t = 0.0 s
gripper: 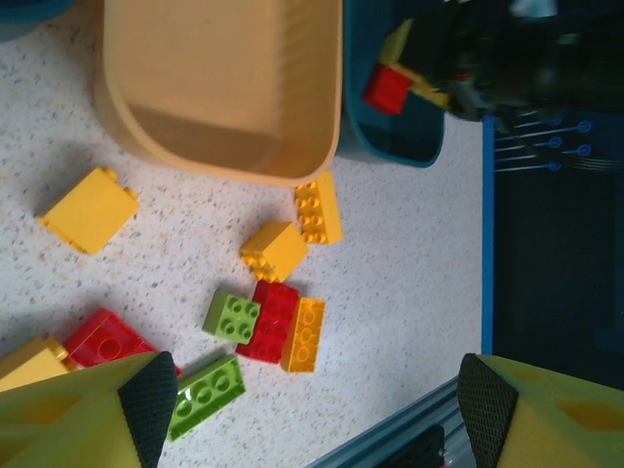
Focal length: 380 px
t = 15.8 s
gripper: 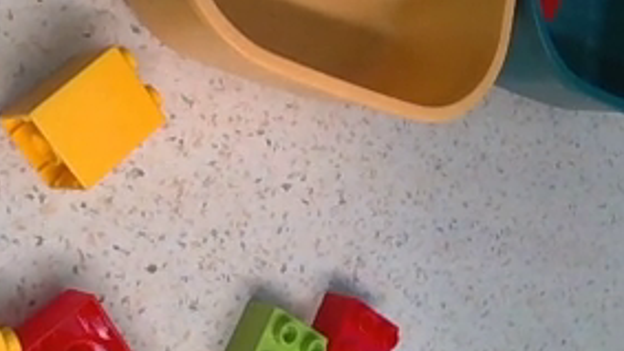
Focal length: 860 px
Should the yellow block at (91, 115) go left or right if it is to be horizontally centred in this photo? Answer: right
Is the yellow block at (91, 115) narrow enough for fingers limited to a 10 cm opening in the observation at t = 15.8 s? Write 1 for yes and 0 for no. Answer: 1
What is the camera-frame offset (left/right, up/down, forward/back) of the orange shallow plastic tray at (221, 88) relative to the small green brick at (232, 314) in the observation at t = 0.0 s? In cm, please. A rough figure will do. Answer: 1 left, 17 up, 1 forward
